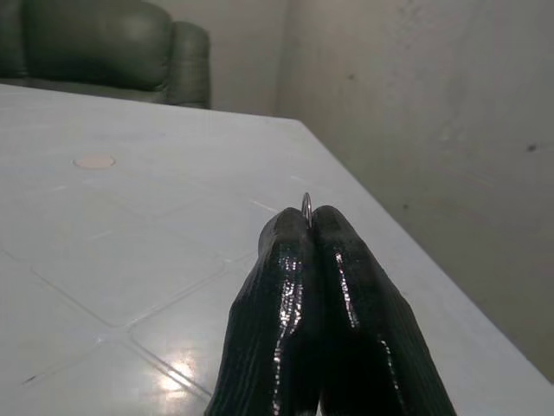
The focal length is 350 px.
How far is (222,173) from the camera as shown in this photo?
0.481 m

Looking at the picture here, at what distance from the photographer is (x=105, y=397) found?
0.185 metres

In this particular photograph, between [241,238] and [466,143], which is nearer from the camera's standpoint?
[241,238]

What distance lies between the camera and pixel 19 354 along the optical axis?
0.201 metres

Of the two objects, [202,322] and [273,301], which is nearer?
[273,301]

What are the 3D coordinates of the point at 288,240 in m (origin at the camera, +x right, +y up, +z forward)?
(0.003, -0.008, 0.073)

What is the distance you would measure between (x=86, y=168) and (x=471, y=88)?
0.539 metres

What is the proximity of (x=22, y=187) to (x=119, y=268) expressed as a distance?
186 millimetres

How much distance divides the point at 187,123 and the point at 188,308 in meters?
0.629

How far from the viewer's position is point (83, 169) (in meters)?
0.432

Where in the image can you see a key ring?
(307, 205)

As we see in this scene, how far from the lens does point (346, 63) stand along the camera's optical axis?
2.991 ft

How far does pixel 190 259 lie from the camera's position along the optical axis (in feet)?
0.986

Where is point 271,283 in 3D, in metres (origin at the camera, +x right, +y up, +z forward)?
(-0.001, -0.015, 0.064)

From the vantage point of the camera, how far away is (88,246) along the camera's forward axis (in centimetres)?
29.7

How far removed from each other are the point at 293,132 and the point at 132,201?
0.489 metres

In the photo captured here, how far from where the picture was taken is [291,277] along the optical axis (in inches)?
2.55

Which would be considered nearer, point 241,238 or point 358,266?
point 358,266
